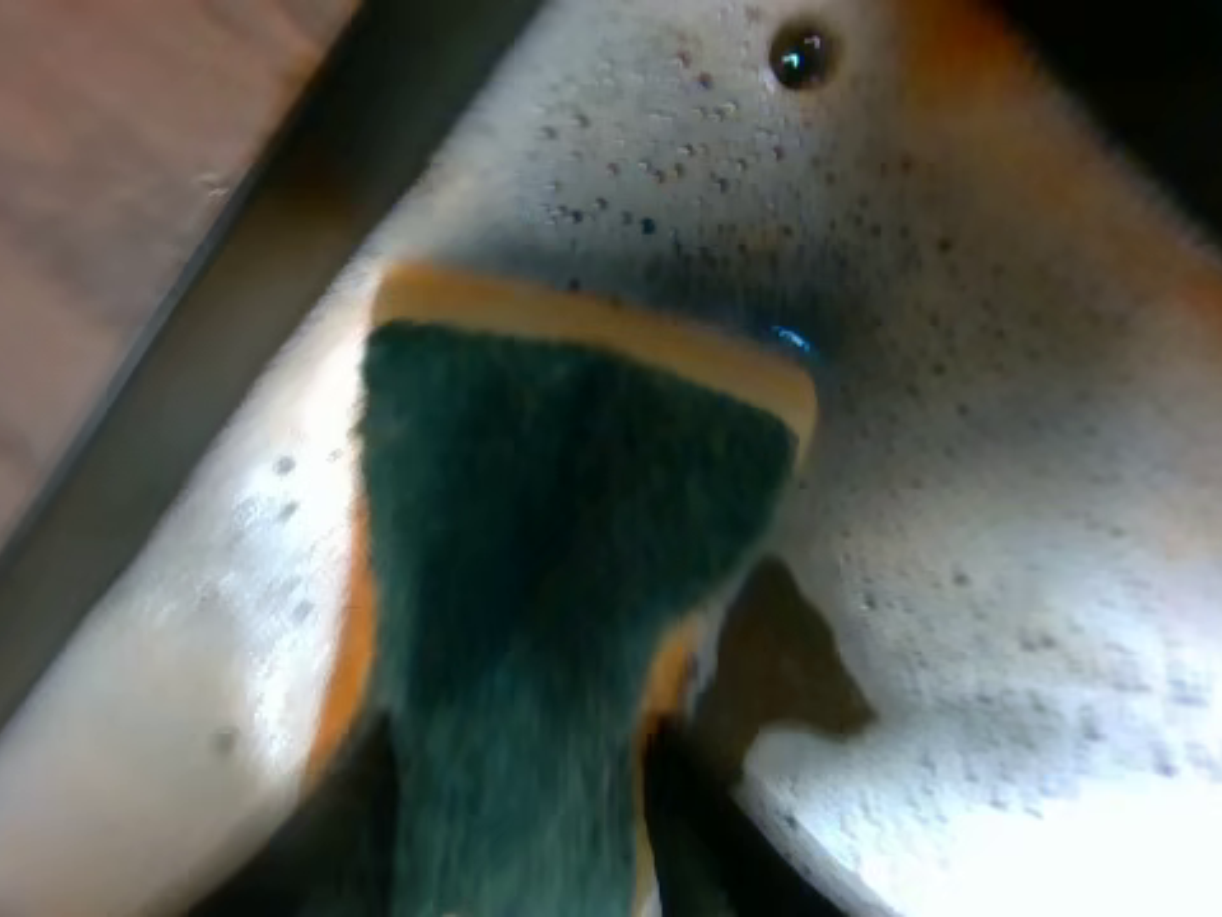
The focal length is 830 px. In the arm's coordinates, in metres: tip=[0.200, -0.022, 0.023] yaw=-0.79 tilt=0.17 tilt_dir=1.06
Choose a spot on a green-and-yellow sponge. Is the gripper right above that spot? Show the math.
Green-and-yellow sponge: at (553, 587)
Spot straight below the gripper: (513, 732)
Offset right in the image ≈ 0.004 m
Offset up in the image ≈ 0.018 m
Image right, in the arm's axes = (cos(yaw), sin(yaw)) = (cos(-0.79), sin(-0.79)) = (0.704, -0.710)
Image up, in the arm's axes = (-sin(yaw), cos(yaw)) = (0.710, 0.704)
Move = offset right × image right + offset up × image up = 0.004 × (0.704, -0.710) + 0.018 × (0.710, 0.704) = (0.016, 0.010) m
Goal = tip + move = (0.200, -0.022) + (0.016, 0.010) = (0.216, -0.012) m
Distance to move = √(0.016² + 0.010²) = 0.019 m
Lined up (within 0.02 m)? 0.019 < 0.02, so yes
